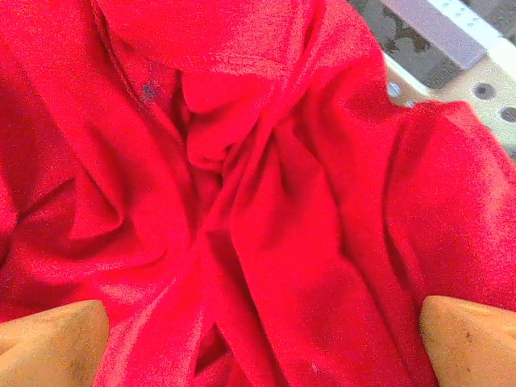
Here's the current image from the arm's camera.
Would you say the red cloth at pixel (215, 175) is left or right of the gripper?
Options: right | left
left
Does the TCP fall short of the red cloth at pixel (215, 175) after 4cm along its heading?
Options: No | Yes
Yes
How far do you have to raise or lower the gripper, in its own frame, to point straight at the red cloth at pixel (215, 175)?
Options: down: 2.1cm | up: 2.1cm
up: 2.1cm
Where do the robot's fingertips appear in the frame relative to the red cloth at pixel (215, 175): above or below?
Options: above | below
below
